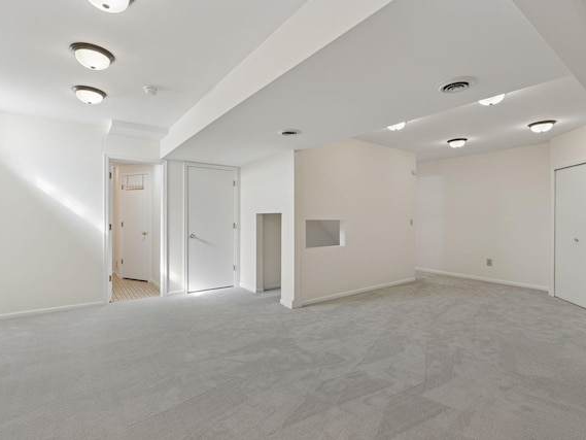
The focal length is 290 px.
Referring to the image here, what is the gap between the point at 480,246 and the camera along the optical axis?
6.07m

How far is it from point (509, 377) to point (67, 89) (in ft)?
16.2

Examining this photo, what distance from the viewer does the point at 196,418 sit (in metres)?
1.84

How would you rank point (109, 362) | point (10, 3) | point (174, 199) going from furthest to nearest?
point (174, 199) → point (109, 362) → point (10, 3)

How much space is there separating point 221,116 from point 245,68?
0.57 meters

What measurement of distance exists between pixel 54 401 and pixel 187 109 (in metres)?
3.10

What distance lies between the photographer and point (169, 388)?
2.17 metres

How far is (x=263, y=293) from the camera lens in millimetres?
5093

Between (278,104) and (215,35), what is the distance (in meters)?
0.68

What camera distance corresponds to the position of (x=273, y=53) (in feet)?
6.82

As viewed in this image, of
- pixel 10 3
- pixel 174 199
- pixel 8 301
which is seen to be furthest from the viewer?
pixel 174 199

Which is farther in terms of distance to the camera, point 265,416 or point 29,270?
point 29,270

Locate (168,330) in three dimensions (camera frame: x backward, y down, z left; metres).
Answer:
(-3.34, 1.26, 1.43)

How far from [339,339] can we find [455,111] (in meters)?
3.11

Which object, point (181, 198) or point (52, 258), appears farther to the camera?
point (181, 198)

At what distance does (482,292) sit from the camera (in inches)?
200

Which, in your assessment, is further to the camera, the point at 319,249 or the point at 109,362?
the point at 319,249

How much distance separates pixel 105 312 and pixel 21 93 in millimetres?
2804

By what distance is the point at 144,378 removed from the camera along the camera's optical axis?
7.58 ft

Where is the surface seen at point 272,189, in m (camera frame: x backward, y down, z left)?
(-4.72, -0.50, 0.33)

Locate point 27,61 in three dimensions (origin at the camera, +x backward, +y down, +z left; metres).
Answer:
(-2.52, -1.37, 2.30)

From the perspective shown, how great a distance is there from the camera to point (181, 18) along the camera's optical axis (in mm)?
1976

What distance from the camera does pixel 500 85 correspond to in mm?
2131
